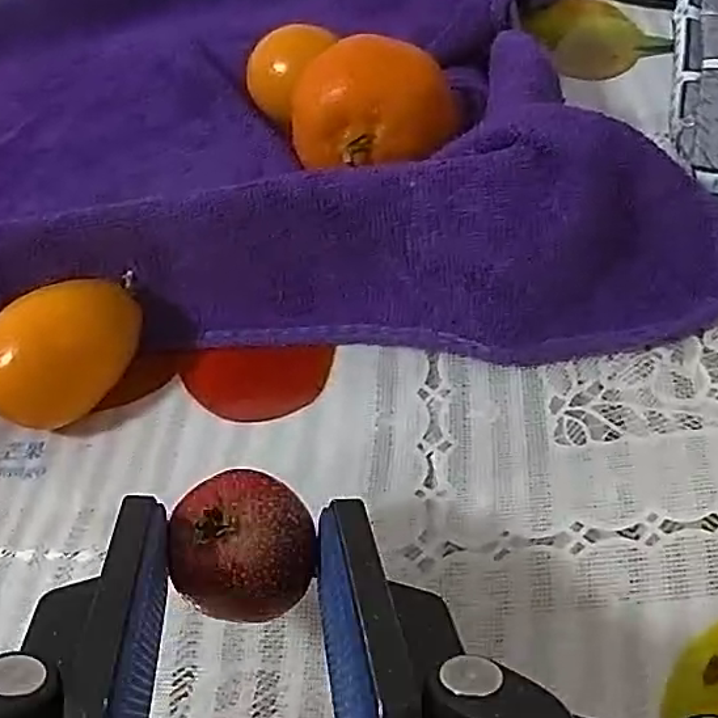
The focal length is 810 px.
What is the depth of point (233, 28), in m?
0.319
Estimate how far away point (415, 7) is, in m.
0.279
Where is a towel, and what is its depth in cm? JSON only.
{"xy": [176, 199], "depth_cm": 17.9}
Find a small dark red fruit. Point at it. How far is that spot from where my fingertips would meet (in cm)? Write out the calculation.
Where the fingertips would meet: pixel (247, 538), depth ≈ 12.9 cm
Small dark red fruit: pixel (241, 543), depth ≈ 11.1 cm
Ahead = object depth - fingertip depth = 11.1 - 12.9 = -1.8 cm
Right of the fingertips ≈ -0.1 cm
Down from the fingertips ≈ -0.5 cm
Distance = sqrt(ahead^2 + right^2 + down^2) = sqrt((-1.8)^2 + (-0.1)^2 + (-0.5)^2) = 1.9 cm
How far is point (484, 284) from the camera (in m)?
0.158
